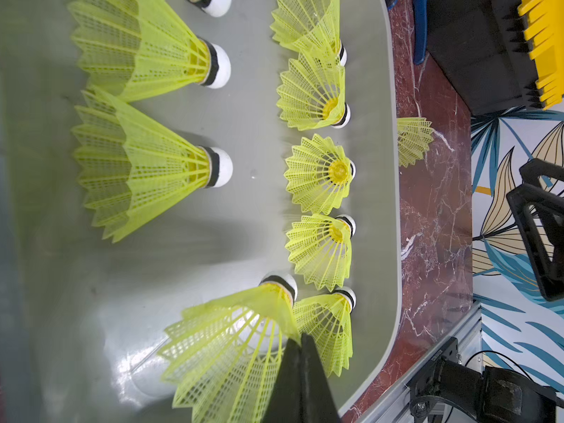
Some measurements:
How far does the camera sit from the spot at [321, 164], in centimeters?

23.5cm from the camera.

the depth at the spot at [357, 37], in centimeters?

Estimated at 23.7cm.

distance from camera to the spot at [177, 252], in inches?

I'd estimate 6.6in.

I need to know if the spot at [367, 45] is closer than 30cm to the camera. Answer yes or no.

yes

